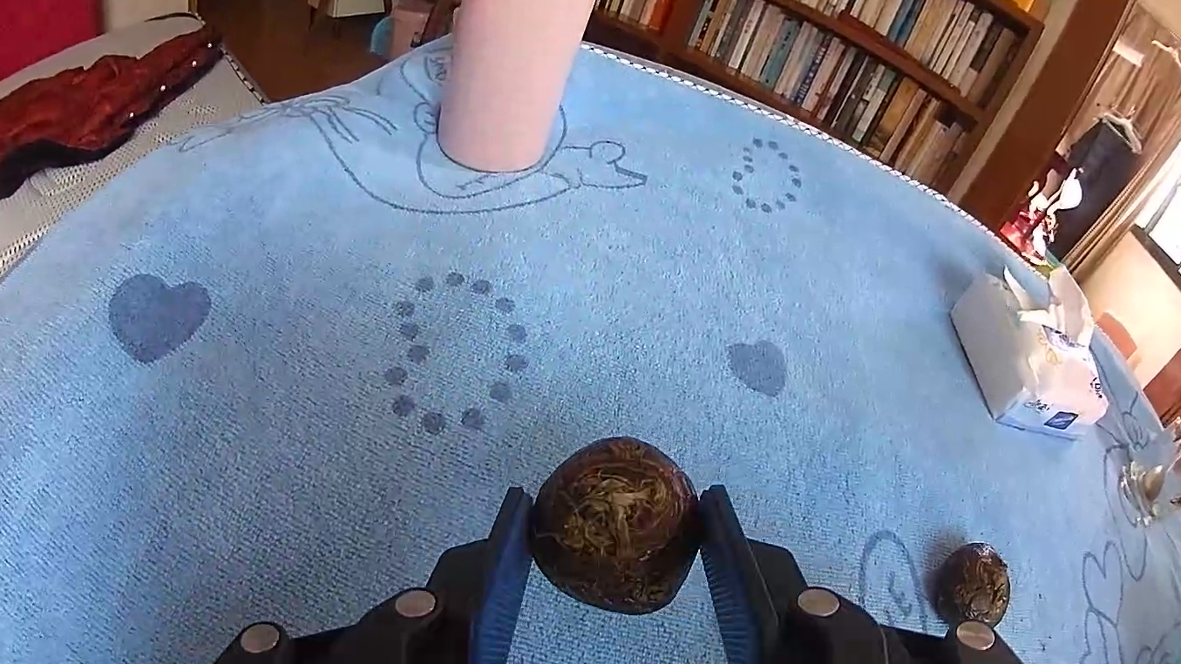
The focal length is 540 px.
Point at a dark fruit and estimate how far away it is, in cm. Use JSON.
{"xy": [614, 538], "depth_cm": 11.2}
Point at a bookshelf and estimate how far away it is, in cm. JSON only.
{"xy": [871, 74], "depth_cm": 102.3}
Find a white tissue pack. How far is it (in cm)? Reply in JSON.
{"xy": [1030, 357], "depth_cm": 24.9}
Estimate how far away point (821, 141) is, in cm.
36.0
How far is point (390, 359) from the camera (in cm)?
16.5
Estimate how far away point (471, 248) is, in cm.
21.1
